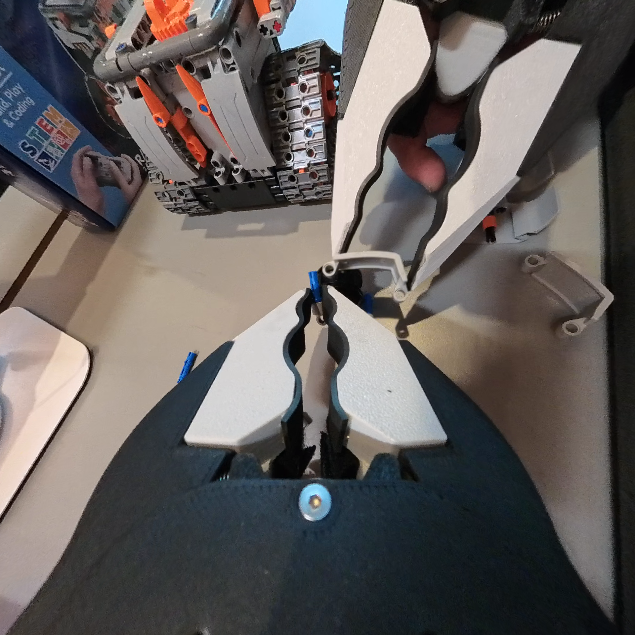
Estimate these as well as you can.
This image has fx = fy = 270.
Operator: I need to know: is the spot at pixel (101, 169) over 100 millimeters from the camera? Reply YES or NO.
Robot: YES
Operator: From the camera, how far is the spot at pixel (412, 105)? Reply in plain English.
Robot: The spot at pixel (412, 105) lies at roughly 118 millimeters from the camera.
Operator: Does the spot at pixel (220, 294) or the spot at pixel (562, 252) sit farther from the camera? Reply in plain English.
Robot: Of the two, the spot at pixel (220, 294) and the spot at pixel (562, 252), the farther is the spot at pixel (220, 294).
